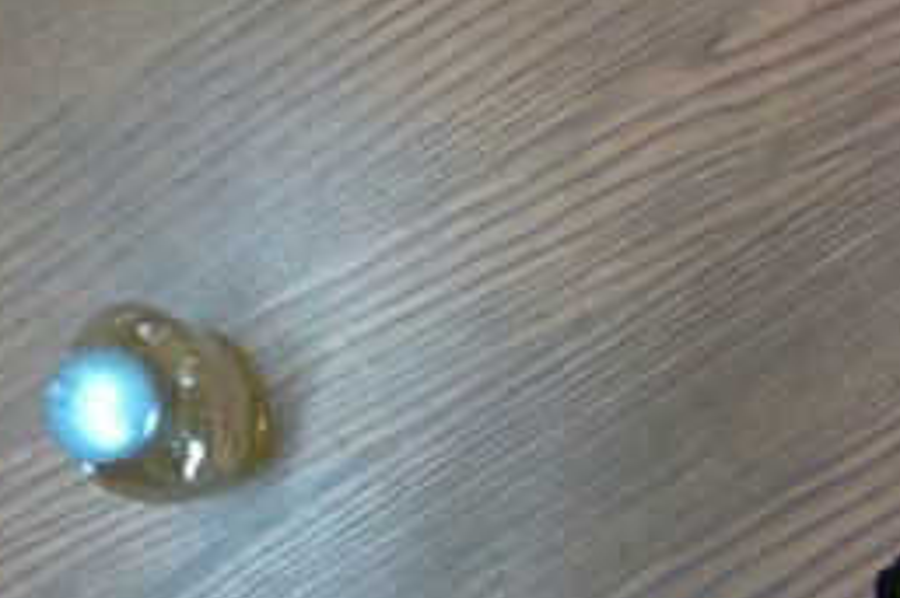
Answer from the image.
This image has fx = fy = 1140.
Tell me if the bottle would slide into a 0.1 metres opening without touching the sides. Reply YES or NO. YES
